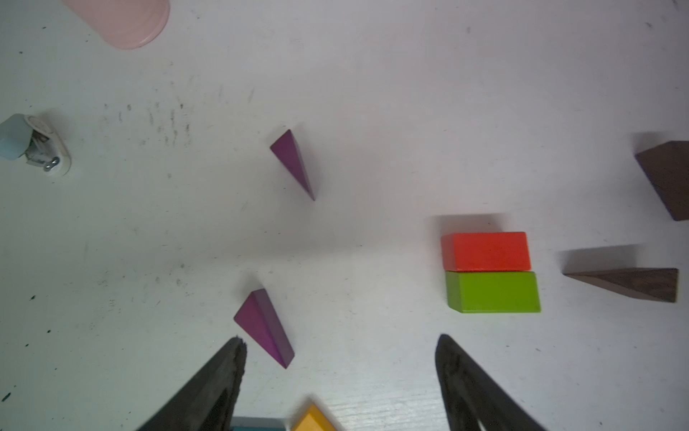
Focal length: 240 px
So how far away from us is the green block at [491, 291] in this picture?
The green block at [491, 291] sits about 19.2 centimeters away.
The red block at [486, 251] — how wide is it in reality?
Probably around 2.9 centimeters.
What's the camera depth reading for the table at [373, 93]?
I'd say 26.2 centimeters.
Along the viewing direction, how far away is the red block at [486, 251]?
I'd say 19.8 centimeters.
